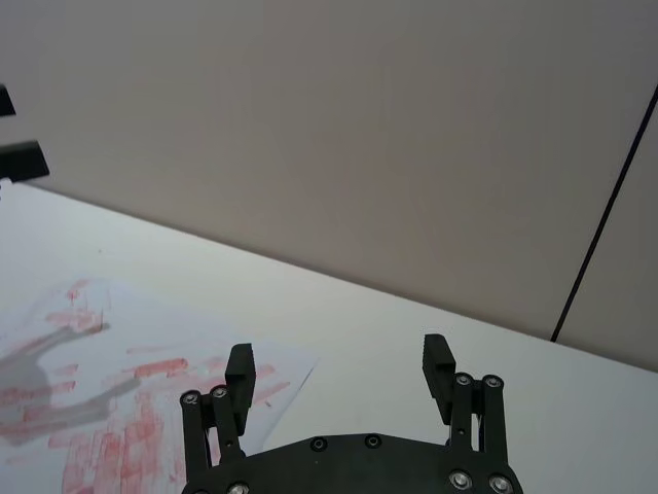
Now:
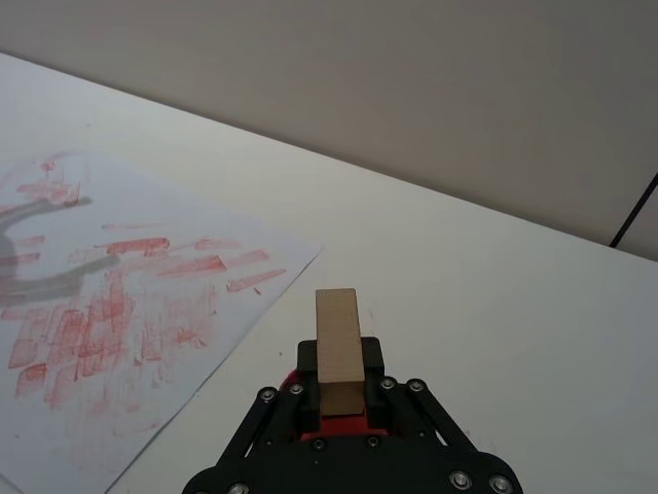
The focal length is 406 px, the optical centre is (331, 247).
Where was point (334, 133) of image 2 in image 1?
[319, 251]
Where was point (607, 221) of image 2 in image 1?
[549, 318]
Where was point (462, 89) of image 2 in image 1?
[422, 218]
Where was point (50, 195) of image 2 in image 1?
[77, 322]
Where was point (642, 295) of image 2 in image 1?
[582, 384]
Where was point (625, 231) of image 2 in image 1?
[565, 325]
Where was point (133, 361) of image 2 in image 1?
[168, 478]
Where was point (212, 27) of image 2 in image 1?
[213, 168]
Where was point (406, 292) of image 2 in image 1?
[392, 396]
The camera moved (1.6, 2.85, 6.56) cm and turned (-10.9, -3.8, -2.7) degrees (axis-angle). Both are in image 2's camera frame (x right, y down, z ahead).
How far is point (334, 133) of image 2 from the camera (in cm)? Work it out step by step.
In image 1: (319, 251)
Lens distortion: small
Without the rotation = (319, 251) rotated by (10.9, 3.8, 2.7) degrees = (348, 173)
Disparity in y = 173 − 133 = 40 px
Pixels from centre = 173 − 247 = -74 px
Depth = (focal length × move down − pixels from centre × move ahead) ÷ disparity = (406 × 2.85 − (-74) × 6.56) ÷ 40 = (1157.1 − (-485.44)) ÷ 40 = 1642.54 ÷ 40 = 41.1 cm
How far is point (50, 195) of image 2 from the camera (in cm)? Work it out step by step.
In image 1: (77, 322)
Lens distortion: small
Without the rotation = (77, 322) rotated by (10.9, 3.8, 2.7) degrees = (115, 232)
Disparity in x = 115 − 50 = 65 px
Pixels from centre = 115 − 331 = -216 px
Depth = (focal length × move right − pixels from centre × move ahead) ÷ disparity = (406 × 1.6 − (-216) × 6.56) ÷ 65 = (649.6 − (-1416.96)) ÷ 65 = 2066.56 ÷ 65 = 31.8 cm
